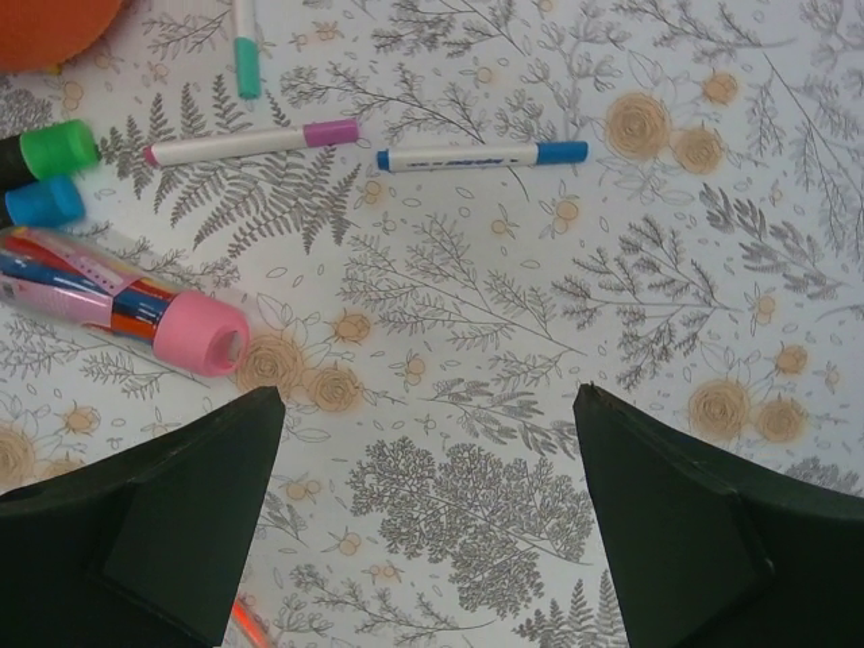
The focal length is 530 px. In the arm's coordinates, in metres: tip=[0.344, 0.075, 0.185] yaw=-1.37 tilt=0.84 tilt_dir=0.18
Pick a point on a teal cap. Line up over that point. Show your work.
Teal cap: at (245, 46)
Going straight down, the gripper lands at: (425, 352)
Gap right in the picture ≈ -0.102 m
Gap up in the picture ≈ 0.176 m
Picture right, in the arm's axes = (cos(yaw), sin(yaw)) = (cos(-1.37), sin(-1.37)) = (0.199, -0.980)
Picture up, in the arm's axes = (-sin(yaw), cos(yaw)) = (0.980, 0.199)
Move = gap right × picture right + gap up × picture up = -0.102 × (0.199, -0.980) + 0.176 × (0.980, 0.199) = (0.152, 0.135) m
Goal = tip + move = (0.344, 0.075) + (0.152, 0.135) = (0.496, 0.210) m
Distance to move = √(0.152² + 0.135²) = 0.203 m
Lined up already (within 0.02 m)? 0.203 ≥ 0.02, so no
